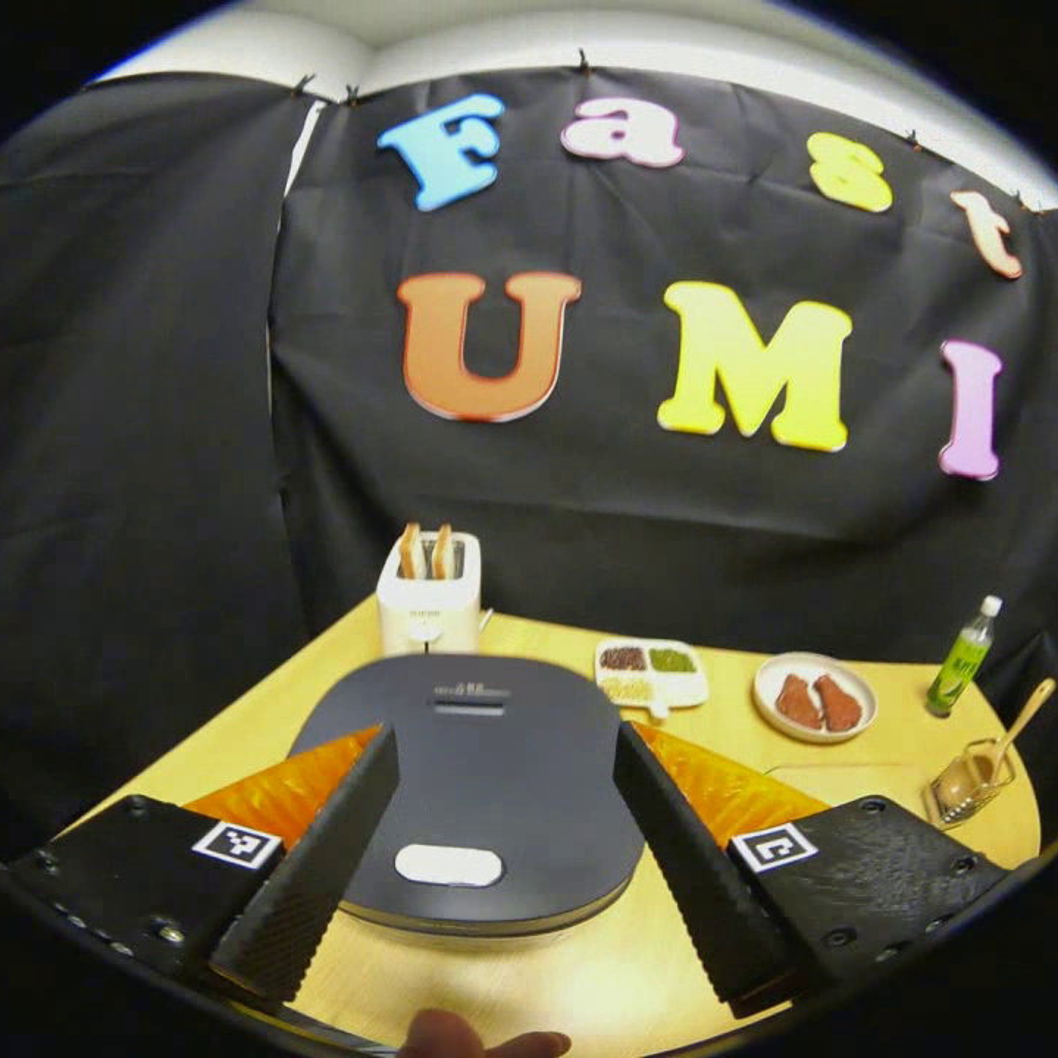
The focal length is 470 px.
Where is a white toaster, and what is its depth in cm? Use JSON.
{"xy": [425, 607], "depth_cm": 47.1}
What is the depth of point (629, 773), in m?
0.126
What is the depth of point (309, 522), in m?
0.854
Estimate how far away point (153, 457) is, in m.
0.590
